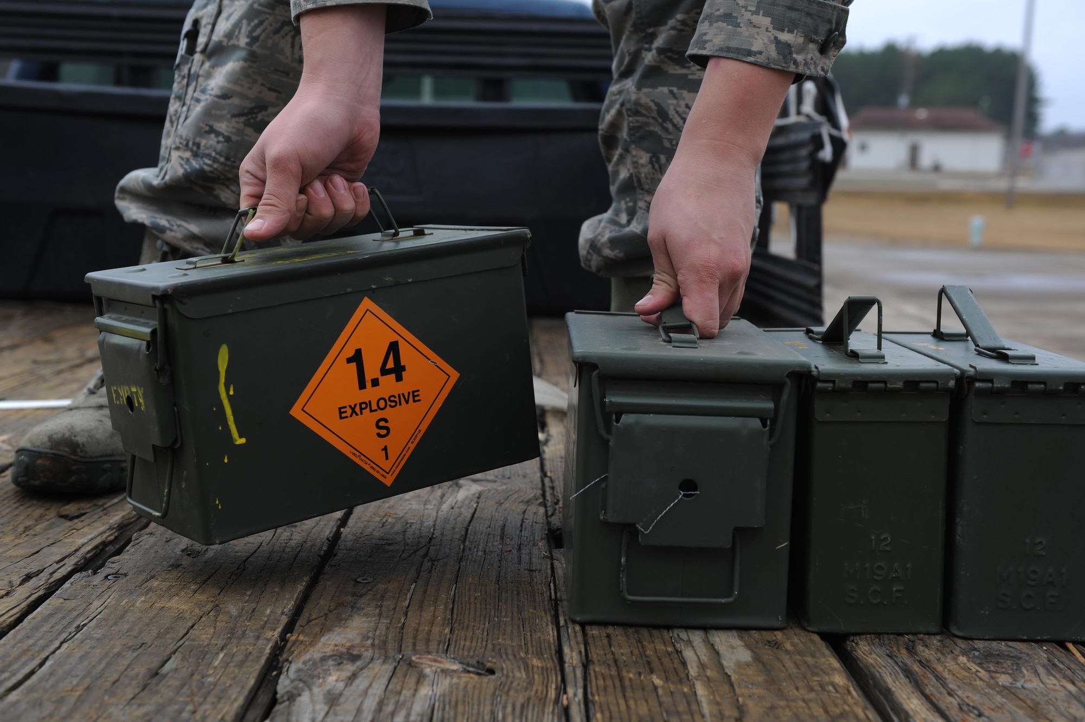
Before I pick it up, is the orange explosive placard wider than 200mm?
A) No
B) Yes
A
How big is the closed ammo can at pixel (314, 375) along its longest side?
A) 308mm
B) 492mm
A
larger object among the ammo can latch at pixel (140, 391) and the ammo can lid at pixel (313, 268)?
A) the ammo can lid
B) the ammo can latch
A
